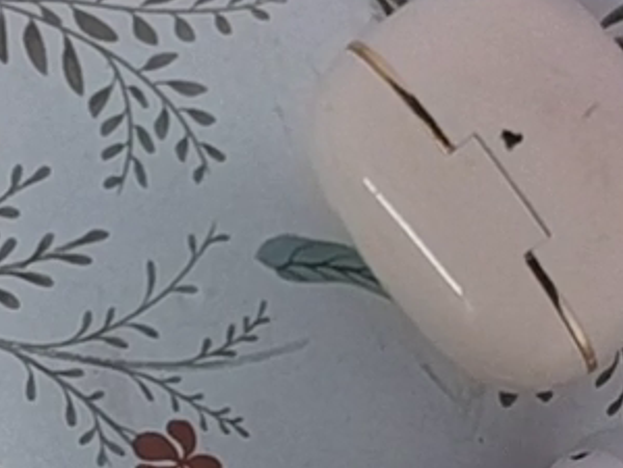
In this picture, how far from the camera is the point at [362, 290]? about 10.5cm
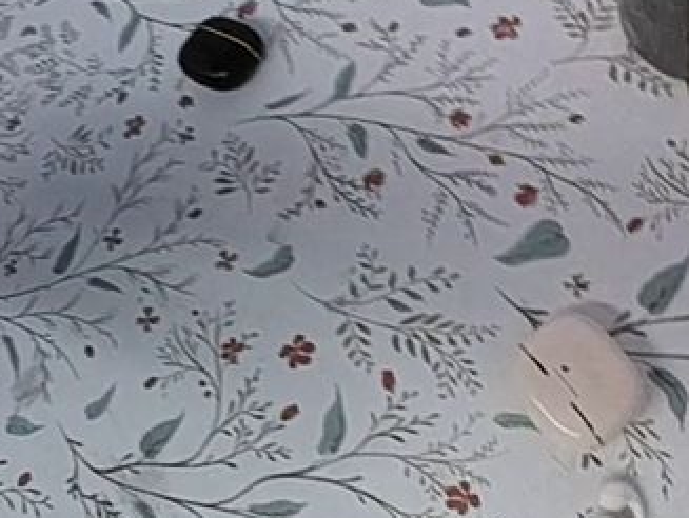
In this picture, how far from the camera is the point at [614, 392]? about 25.8cm
